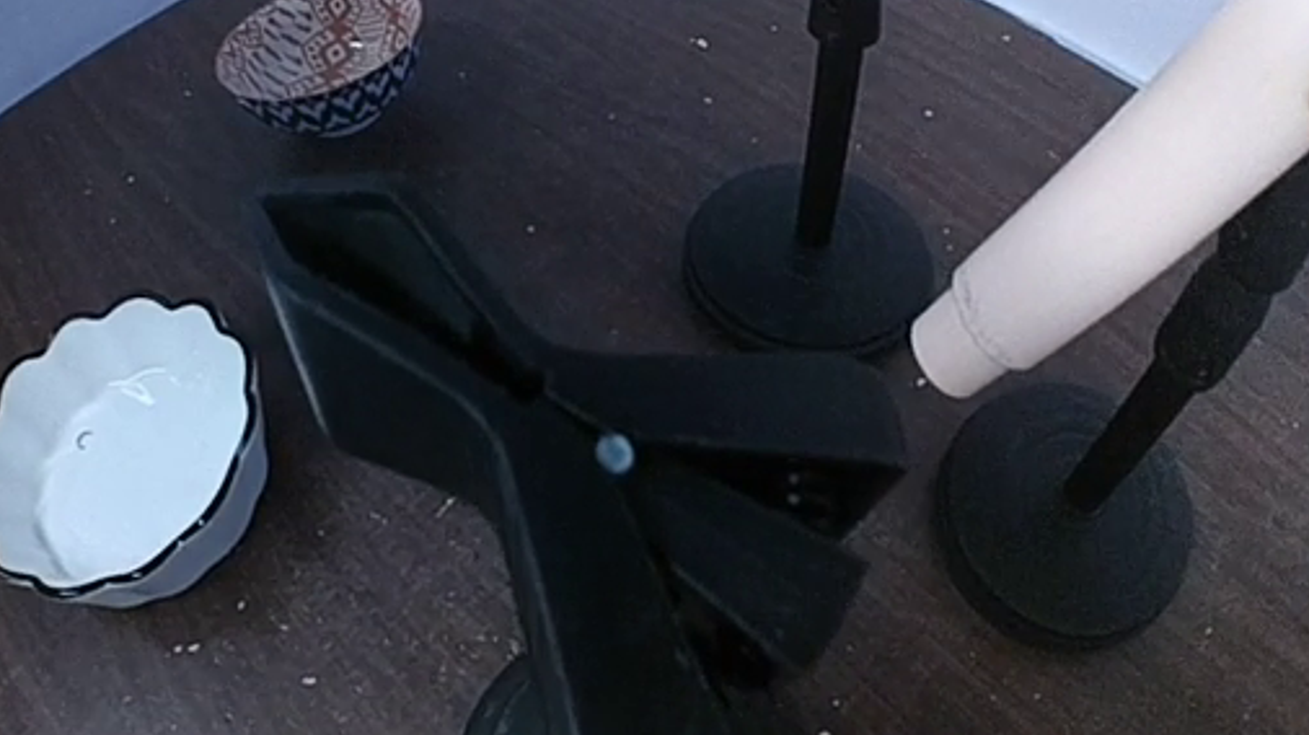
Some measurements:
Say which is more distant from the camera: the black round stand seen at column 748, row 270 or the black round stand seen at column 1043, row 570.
the black round stand seen at column 748, row 270
